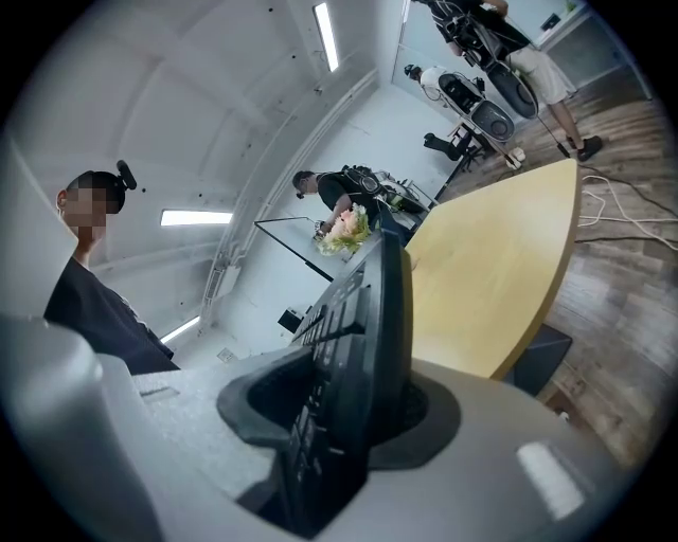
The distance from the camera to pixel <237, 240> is 135.9 in.
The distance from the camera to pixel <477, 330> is 7.7 in.
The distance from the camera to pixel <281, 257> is 148.3 in.
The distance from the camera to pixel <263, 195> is 127.2 in.
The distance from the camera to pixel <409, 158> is 118.1 in.
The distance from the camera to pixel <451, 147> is 91.8 in.
